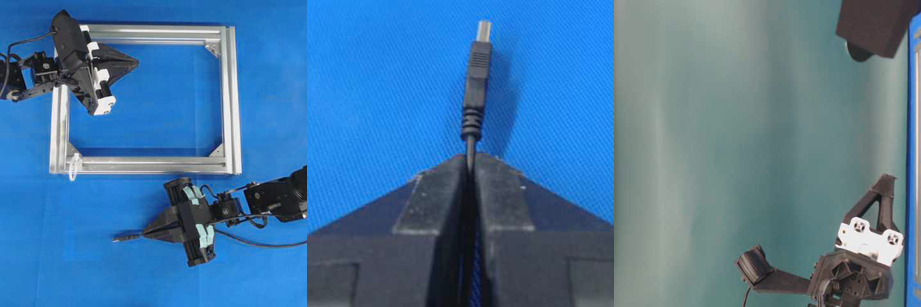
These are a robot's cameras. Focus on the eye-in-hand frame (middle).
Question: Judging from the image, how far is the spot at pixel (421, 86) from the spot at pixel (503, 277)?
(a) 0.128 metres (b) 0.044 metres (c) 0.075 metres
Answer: (a)

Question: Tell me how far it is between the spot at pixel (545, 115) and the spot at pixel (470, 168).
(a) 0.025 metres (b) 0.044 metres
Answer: (b)

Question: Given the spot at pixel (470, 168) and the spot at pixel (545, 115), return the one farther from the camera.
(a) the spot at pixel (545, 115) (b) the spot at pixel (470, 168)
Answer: (a)

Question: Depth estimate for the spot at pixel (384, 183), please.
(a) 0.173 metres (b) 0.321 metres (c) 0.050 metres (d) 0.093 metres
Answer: (a)

